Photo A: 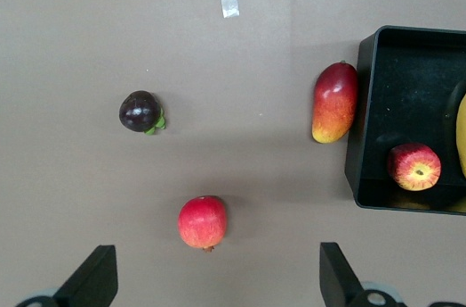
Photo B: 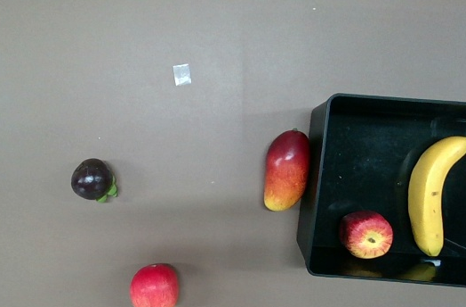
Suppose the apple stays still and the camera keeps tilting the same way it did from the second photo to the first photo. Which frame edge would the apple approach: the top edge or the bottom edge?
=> the top edge
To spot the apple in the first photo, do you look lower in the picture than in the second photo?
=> no
